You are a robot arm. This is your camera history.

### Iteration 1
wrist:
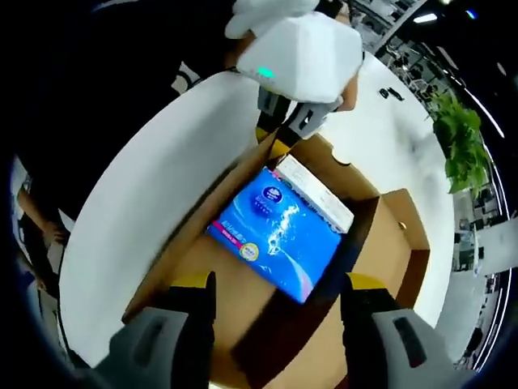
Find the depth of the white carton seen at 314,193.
The white carton seen at 314,193 sits about 19.4 centimeters away.
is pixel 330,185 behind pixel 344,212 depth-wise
Yes
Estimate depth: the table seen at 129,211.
18.3 centimeters from the camera.
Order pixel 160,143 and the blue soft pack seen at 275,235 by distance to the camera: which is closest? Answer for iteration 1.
The blue soft pack seen at 275,235 is nearer.
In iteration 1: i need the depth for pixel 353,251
Depth: 17.3 centimeters.

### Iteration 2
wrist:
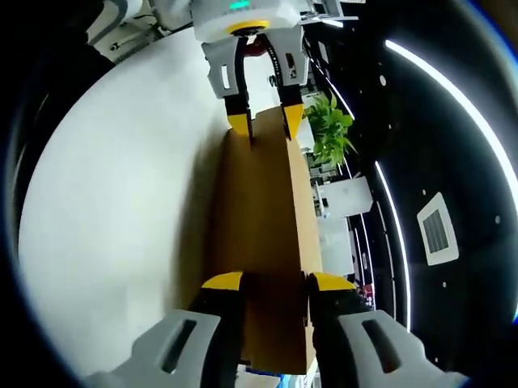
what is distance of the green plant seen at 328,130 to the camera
Close to 71.3 centimeters.
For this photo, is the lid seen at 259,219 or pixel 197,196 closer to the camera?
Pretty sure it's the lid seen at 259,219.
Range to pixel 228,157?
Around 20.1 centimeters.
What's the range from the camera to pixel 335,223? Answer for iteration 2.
About 124.8 centimeters.
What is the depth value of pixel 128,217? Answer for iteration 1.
Around 18.0 centimeters.
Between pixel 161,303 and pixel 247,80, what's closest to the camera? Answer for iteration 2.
Should be pixel 161,303.
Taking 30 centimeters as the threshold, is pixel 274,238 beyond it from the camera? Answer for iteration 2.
No
